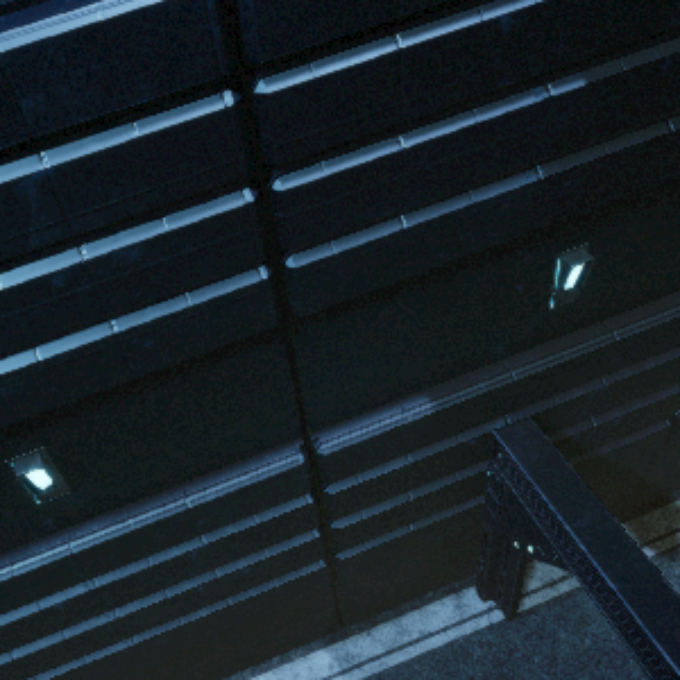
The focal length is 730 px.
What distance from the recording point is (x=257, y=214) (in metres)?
6.41

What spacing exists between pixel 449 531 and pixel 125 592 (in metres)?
5.26

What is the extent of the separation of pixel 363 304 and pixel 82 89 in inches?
160

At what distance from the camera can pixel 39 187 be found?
5.29 m

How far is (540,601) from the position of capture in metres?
14.1

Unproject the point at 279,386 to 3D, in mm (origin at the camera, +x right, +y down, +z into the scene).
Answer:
(-755, 518, 8455)

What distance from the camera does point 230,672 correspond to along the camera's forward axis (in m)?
13.1

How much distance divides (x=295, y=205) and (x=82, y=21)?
2494mm

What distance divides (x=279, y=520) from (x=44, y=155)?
247 inches

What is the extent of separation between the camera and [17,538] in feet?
27.3

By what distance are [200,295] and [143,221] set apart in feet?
3.32

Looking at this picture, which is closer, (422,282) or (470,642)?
(422,282)

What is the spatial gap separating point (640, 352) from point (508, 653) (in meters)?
5.98

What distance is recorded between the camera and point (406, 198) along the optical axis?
704 centimetres

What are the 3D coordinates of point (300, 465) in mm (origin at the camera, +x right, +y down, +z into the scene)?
(-574, 1562, 9318)

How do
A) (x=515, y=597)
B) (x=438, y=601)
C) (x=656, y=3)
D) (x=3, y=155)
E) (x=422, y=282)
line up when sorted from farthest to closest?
(x=438, y=601), (x=515, y=597), (x=422, y=282), (x=656, y=3), (x=3, y=155)

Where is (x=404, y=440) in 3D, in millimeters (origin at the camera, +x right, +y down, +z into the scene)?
(753, 1290, 9908)

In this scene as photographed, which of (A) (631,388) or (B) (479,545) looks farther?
(B) (479,545)

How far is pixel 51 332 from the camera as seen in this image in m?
6.26

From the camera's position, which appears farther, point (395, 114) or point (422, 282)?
point (422, 282)

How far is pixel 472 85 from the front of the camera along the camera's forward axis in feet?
21.3

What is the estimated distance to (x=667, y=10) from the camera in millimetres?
6878

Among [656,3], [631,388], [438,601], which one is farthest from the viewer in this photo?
[438,601]
